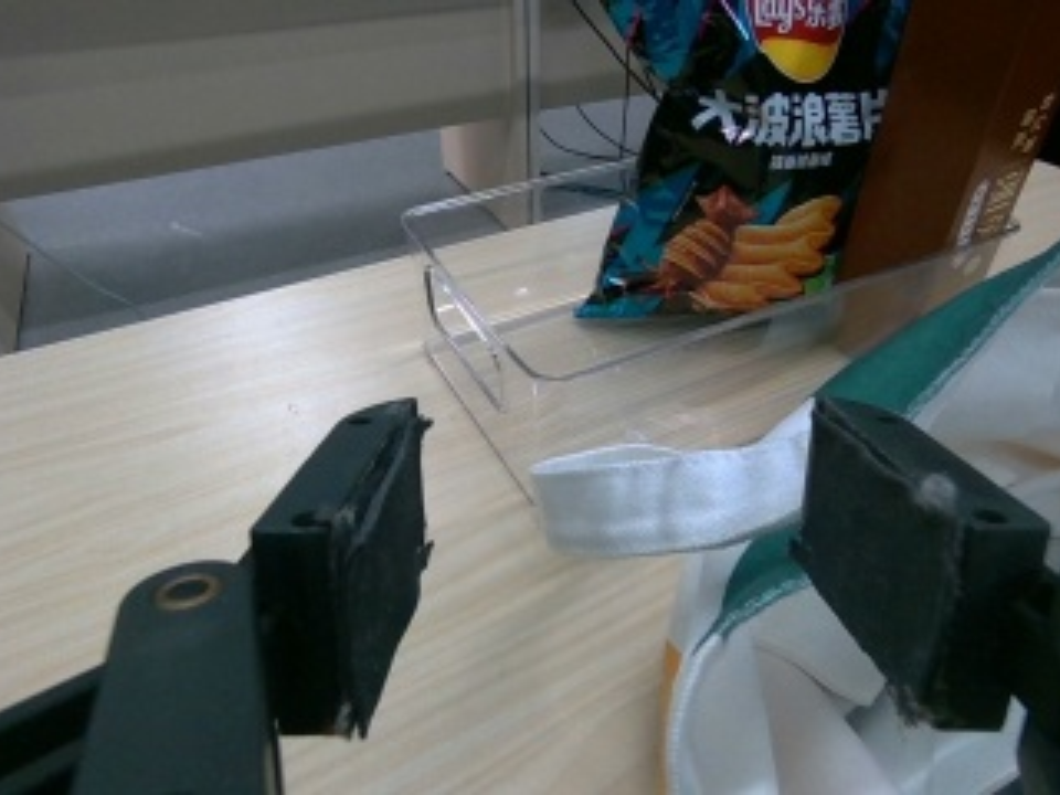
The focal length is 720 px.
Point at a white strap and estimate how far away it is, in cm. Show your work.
Position in the image: (631, 498)
Edge pixels: (673, 452), (695, 549)
Size in pixels = sqrt((695 - 673)**2 + (549 - 452)**2) = 99 px
True size ~ 2.4 cm
Depth = focal length * true size / size in pixels = 720 * 2.4 / 99 = 17.5 cm
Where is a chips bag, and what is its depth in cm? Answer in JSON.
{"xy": [773, 67], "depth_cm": 30.2}
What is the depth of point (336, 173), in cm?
222.6
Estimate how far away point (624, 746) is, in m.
0.227
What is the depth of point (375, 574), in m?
0.077
